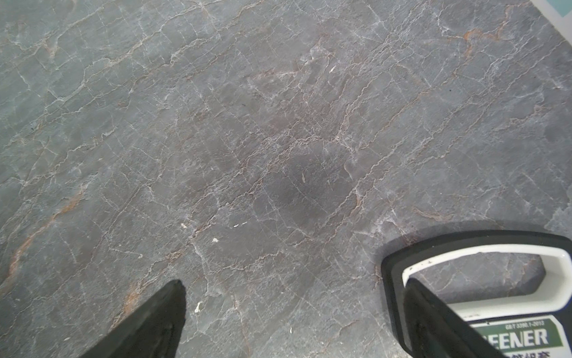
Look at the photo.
Between the black-and-white tool card located at (485,253) and the spot at pixel (147,286), the more distant from the lens is the spot at pixel (147,286).
Along the camera's viewing axis, the spot at pixel (104,246) is 200 mm out.
Out of the spot at pixel (171,157) and the spot at pixel (420,201), the one further from the camera is the spot at pixel (171,157).
From the black-and-white tool card located at (485,253) to the spot at pixel (171,157) it is 263 mm.
